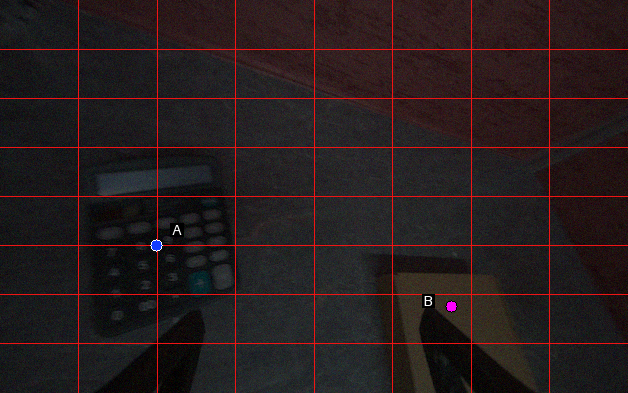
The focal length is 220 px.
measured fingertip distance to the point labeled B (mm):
290
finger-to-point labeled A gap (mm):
191
